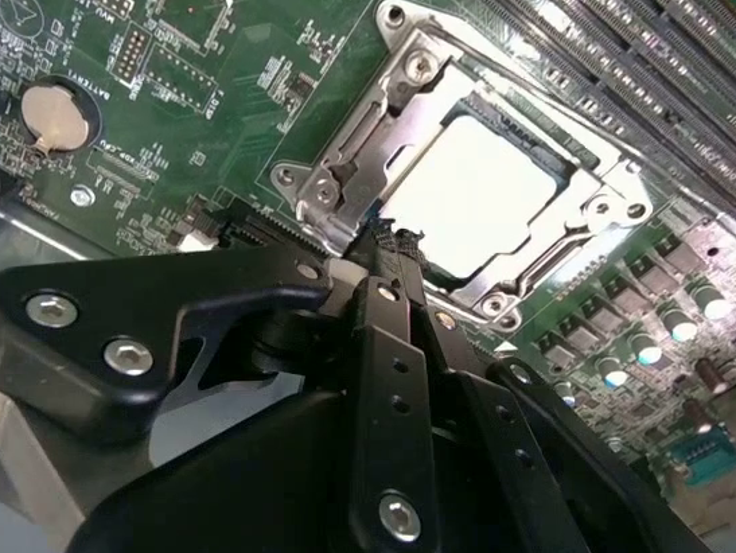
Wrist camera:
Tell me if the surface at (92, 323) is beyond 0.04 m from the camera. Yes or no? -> Yes.
